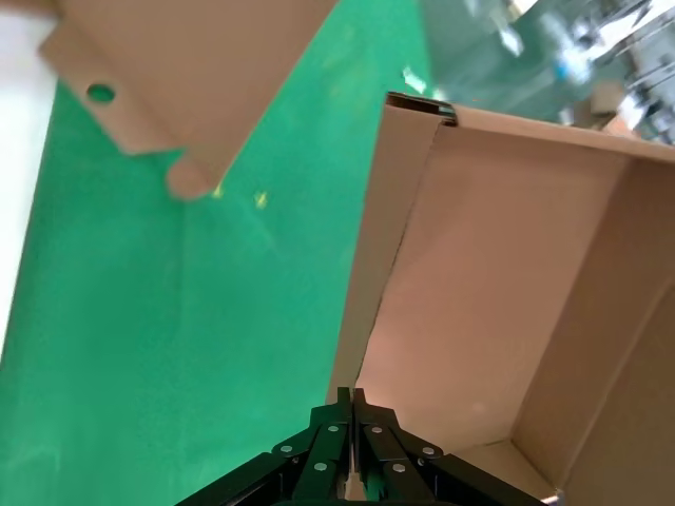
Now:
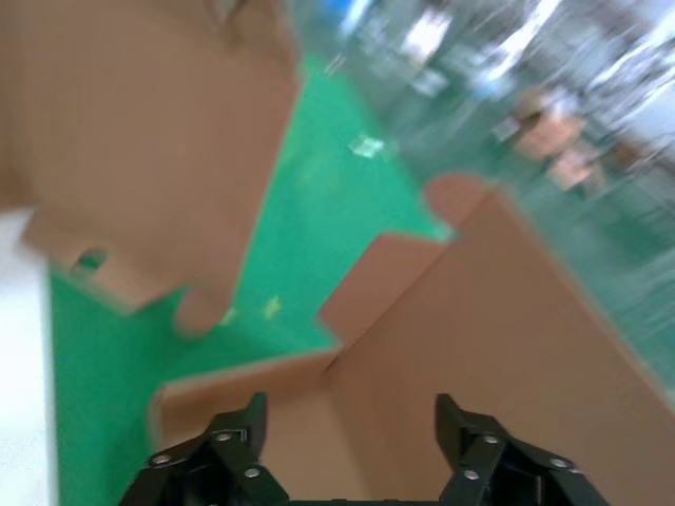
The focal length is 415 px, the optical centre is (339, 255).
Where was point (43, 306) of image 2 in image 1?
[43, 120]
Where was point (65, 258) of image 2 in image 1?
[78, 83]
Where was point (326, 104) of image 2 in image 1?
[390, 22]
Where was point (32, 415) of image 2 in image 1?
[8, 213]
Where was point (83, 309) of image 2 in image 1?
[81, 137]
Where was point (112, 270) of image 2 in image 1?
[118, 110]
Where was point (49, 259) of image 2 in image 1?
[60, 77]
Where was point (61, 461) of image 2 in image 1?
[24, 261]
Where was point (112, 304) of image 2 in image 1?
[109, 142]
